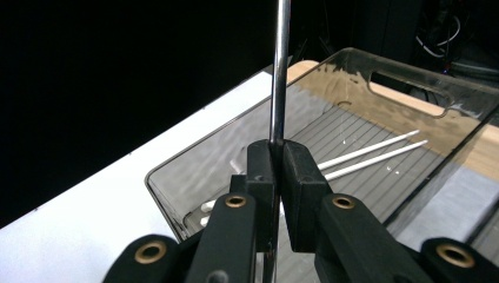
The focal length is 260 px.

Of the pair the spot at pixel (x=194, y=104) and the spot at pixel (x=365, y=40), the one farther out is the spot at pixel (x=365, y=40).
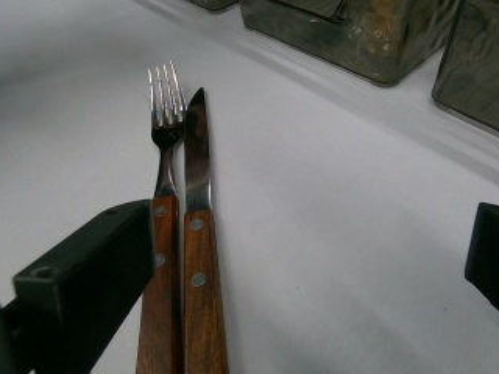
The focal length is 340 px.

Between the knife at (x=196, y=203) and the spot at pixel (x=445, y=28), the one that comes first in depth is the knife at (x=196, y=203).
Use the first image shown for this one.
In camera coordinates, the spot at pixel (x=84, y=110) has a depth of 37.4 centimeters.
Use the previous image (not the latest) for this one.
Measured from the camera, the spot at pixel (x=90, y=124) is 38.6 centimeters away.
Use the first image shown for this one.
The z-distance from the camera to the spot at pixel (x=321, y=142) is 29.8 centimeters.
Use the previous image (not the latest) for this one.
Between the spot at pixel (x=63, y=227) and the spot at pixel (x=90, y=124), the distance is 15.9 centimeters.
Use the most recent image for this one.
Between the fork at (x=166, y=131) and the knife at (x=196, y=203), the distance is 6.6 centimeters.
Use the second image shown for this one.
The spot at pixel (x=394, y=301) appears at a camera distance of 12.7 centimeters.
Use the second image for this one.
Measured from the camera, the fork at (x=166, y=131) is 21.1 centimeters away.
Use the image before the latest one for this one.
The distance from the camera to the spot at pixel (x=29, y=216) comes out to 31.2 centimeters.
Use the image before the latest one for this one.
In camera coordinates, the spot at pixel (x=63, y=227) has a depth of 29.1 centimeters.
